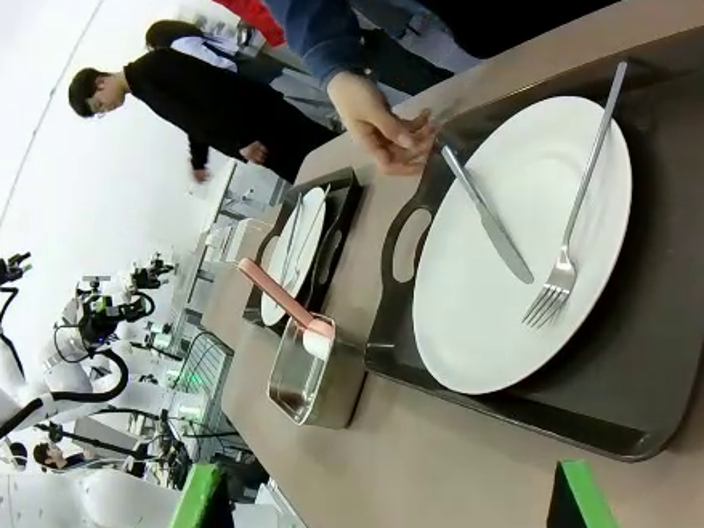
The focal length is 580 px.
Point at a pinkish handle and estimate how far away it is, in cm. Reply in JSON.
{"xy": [247, 265], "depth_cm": 64.0}
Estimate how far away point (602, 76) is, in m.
0.433
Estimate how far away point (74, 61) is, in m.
3.924
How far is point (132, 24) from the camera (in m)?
4.147
